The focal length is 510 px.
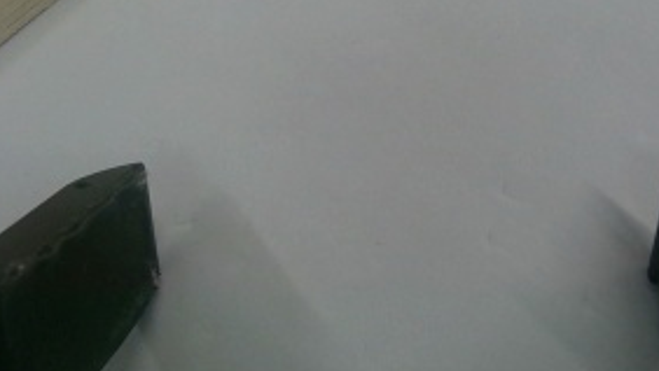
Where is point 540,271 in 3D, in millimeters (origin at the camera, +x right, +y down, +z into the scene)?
(40, 16, 95)

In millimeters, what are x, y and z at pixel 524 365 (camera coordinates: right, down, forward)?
(34, 31, 89)

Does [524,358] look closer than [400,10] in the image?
Yes

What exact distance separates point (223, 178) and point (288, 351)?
0.120ft

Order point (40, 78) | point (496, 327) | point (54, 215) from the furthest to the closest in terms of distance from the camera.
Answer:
point (40, 78) > point (496, 327) > point (54, 215)

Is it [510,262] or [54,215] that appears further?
[510,262]

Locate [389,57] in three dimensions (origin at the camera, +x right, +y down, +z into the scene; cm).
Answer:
(1.4, -3.0, 11.6)

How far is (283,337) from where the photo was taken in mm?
93

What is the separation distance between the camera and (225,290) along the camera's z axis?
97 millimetres

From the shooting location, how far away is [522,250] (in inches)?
3.81

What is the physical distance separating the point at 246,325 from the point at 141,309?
0.059ft

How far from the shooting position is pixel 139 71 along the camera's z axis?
0.117 m

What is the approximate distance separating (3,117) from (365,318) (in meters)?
0.090

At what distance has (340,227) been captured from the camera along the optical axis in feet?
0.329

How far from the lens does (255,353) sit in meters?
0.092

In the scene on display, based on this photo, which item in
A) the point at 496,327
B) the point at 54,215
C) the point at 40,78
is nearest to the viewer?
the point at 54,215

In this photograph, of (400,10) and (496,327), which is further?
(400,10)

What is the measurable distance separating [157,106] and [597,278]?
9.7 cm

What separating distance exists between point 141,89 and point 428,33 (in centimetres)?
6.7

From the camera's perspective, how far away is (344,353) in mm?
91

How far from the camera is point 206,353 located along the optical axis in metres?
0.093

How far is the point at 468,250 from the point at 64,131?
8.8 cm

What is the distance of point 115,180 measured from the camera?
0.079 m
